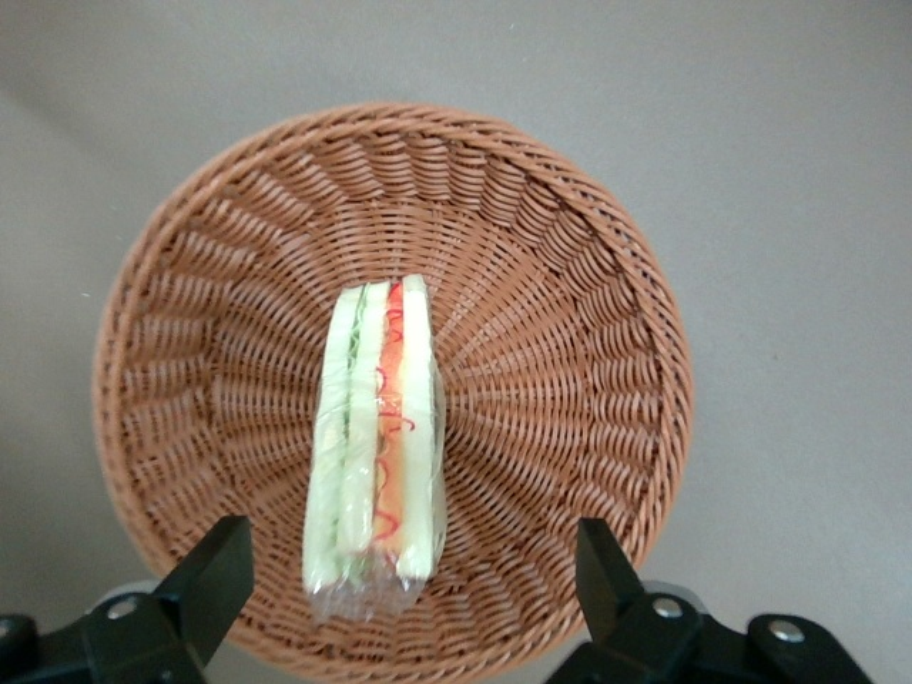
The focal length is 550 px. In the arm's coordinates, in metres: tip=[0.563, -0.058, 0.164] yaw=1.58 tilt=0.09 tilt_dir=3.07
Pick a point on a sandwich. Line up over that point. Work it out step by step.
Sandwich: at (374, 442)
Where the gripper would land: (428, 467)
Offset right in the picture ≈ -0.021 m
Offset up in the picture ≈ 0.011 m
Picture right, in the arm's axes = (cos(yaw), sin(yaw)) = (cos(1.58), sin(1.58)) = (-0.009, 1.000)
Picture up, in the arm's axes = (-sin(yaw), cos(yaw)) = (-1.000, -0.009)
Move = offset right × picture right + offset up × picture up = -0.021 × (-0.009, 1.000) + 0.011 × (-1.000, -0.009) = (-0.011, -0.021) m
Target = tip + move = (0.563, -0.058) + (-0.011, -0.021) = (0.552, -0.079) m
Length of the move = √((-0.011)² + (-0.021)²) = 0.024 m
Lined up already (within 0.02 m)? 0.024 ≥ 0.02, so no
